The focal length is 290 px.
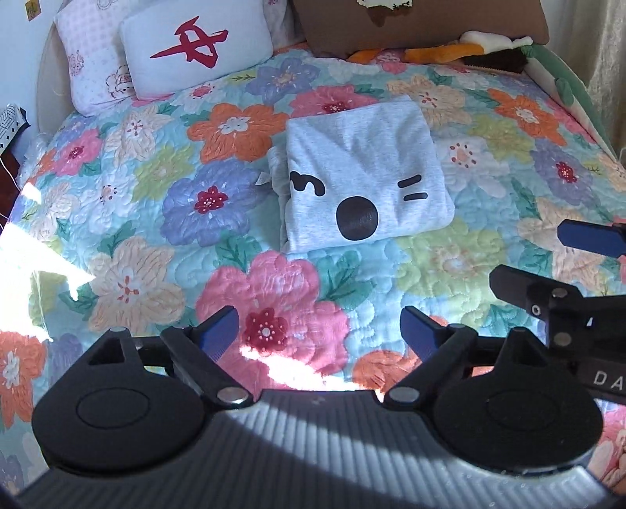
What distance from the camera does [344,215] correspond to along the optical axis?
29.2 cm

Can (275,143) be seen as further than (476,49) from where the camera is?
No

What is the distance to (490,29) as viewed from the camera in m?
0.460

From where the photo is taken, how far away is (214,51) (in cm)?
49.3

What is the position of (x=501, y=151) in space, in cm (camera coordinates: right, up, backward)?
(30.2, 14.9, -39.1)

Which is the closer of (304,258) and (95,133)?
(304,258)

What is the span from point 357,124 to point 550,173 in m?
0.341

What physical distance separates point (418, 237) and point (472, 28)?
56.3cm

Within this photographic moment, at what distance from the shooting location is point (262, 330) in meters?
0.268

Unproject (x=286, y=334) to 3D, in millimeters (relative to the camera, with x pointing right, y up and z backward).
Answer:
(-28, -85, -265)

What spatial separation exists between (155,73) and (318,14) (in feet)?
1.233

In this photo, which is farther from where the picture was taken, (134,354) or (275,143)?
(275,143)

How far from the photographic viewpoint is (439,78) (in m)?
0.498

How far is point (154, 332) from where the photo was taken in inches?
10.73

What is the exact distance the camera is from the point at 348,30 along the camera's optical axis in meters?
0.496

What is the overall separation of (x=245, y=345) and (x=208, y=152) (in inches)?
12.07

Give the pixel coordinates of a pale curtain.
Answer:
[607,59]

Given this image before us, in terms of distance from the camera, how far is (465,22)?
0.455 metres

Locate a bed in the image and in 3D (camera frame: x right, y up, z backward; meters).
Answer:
[129, 219], at (-0.275, 0.034, -0.369)

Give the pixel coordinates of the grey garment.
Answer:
(364, 176)
